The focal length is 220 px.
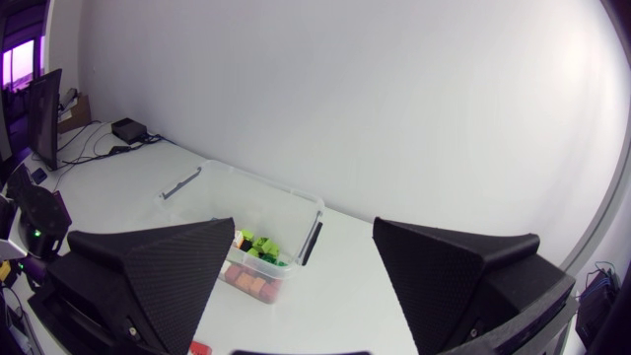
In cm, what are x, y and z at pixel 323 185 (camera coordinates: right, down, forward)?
(5.2, 5.9, 67.4)

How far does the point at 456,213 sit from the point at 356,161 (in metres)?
0.35

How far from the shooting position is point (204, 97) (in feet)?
2.31

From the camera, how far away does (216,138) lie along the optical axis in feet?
2.50

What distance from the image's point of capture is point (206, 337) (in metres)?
0.28

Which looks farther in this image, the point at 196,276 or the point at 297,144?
the point at 297,144

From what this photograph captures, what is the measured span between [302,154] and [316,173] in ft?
0.23

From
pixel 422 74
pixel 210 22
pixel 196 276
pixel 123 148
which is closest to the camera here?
pixel 196 276

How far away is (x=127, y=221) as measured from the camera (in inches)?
18.05

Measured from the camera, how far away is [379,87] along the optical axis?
1.637 feet

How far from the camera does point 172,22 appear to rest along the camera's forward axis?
61.6cm

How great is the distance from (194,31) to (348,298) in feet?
2.99

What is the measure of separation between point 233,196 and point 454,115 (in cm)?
55.9

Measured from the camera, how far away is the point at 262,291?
1.163ft

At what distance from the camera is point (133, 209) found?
0.50m

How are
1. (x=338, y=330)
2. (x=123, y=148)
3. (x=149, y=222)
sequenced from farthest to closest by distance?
1. (x=123, y=148)
2. (x=149, y=222)
3. (x=338, y=330)

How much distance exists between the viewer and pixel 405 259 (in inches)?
2.88

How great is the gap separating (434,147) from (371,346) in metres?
0.48

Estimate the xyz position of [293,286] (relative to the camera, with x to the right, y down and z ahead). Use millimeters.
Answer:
(-28, 256, 429)

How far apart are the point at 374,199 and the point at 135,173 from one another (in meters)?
0.82

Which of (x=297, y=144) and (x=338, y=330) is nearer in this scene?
(x=338, y=330)

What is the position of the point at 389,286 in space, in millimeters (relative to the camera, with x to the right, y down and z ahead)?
(197, 285, 451)

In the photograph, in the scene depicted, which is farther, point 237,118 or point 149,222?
point 237,118
